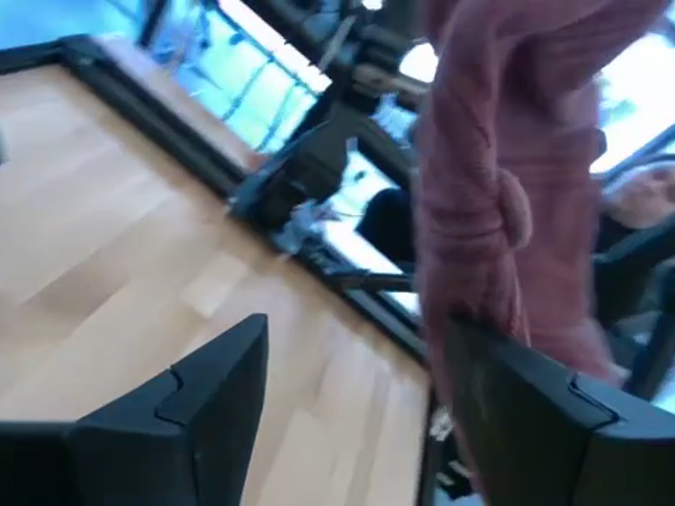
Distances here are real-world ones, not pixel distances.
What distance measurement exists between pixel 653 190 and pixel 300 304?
3.690 ft

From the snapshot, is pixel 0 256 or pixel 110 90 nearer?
pixel 0 256

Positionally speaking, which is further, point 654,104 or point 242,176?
point 654,104

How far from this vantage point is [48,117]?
0.544 meters

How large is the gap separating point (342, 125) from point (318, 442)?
390 millimetres

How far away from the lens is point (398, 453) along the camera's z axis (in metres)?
0.577

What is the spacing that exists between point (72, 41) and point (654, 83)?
3489 millimetres

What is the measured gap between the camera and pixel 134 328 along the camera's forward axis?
1.474 feet

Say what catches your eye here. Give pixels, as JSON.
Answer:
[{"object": "maroon hat", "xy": [497, 183]}]

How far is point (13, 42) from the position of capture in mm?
561

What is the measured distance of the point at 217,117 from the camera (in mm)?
771

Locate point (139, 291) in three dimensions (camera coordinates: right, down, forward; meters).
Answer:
(-0.214, 0.042, 0.480)

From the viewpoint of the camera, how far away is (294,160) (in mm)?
583

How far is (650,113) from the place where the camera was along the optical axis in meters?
3.062

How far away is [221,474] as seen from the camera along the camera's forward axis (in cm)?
6.9

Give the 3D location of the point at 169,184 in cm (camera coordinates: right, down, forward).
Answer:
(-23.0, -9.3, 60.9)

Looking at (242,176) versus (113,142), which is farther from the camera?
(242,176)

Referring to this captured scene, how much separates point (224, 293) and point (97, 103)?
1.080ft
